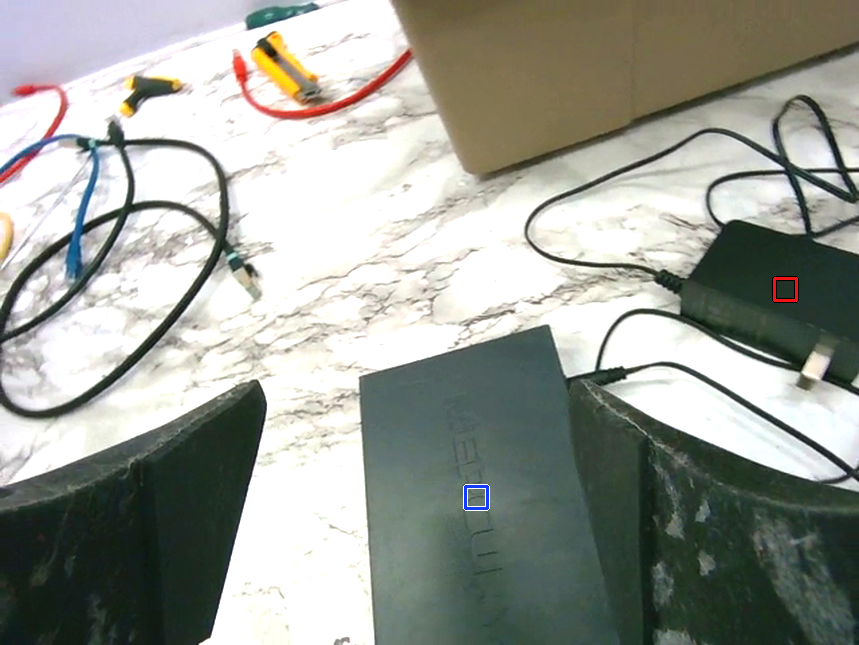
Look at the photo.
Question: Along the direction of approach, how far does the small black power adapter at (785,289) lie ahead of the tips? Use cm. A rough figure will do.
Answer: 7

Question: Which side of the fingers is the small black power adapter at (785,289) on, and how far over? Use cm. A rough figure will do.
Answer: right 15

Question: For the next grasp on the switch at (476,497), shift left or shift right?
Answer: right

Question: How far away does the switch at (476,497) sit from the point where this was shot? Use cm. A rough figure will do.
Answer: 22

